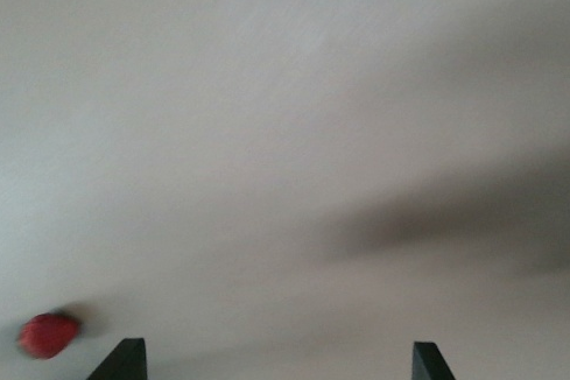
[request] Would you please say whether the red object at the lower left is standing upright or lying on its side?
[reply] The red object appears to be lying on its side.
[request] Does the berry located at (48, 335) lie closer than 40 centimetres to the tips of the claw?
[reply] yes
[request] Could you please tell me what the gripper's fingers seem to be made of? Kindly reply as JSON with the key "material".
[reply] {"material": "plastic or rubber"}
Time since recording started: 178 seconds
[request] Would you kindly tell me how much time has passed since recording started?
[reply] 178 seconds have passed since recording started.
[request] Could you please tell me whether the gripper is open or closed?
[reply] It is open.
